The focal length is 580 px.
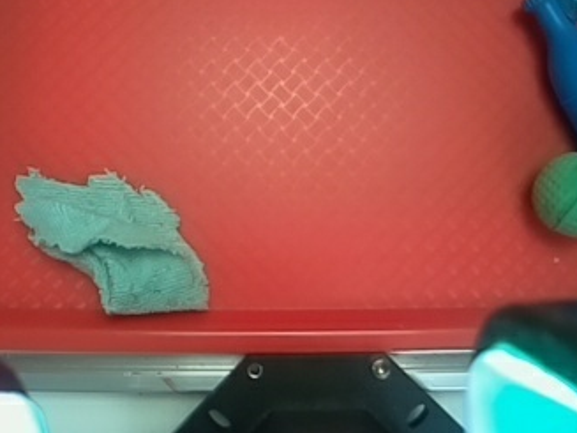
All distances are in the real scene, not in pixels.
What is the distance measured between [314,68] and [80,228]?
5.55 inches

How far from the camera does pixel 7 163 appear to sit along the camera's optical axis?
284 mm

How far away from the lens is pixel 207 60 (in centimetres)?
29.3

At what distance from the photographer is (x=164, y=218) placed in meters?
0.28

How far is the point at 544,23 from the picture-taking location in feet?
0.96

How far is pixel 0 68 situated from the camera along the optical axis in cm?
28.6

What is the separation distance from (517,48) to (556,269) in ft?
0.38

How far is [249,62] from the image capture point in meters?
0.29

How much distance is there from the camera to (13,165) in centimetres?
28.4

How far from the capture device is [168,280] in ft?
0.88

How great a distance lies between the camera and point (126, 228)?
0.27 meters

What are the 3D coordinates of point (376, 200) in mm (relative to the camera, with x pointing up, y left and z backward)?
(8, -44, -294)

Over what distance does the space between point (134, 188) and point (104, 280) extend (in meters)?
0.05

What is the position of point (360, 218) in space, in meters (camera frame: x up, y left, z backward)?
(-0.001, -0.036, -0.293)

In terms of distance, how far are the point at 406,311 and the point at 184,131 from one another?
0.466ft

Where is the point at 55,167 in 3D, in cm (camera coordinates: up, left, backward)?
(2.4, 11.6, -28.5)

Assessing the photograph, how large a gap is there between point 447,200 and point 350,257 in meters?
0.06

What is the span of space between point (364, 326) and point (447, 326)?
0.04 meters
